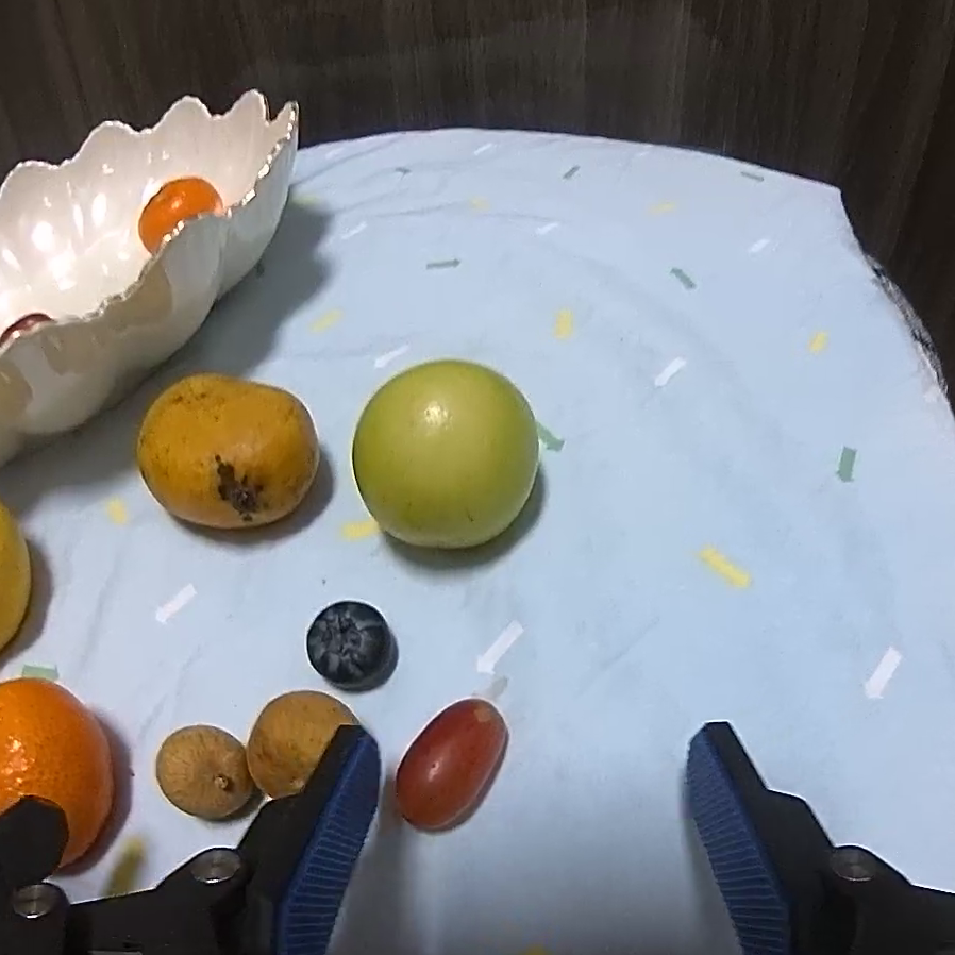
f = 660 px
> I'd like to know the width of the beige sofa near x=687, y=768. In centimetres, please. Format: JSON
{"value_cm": null}
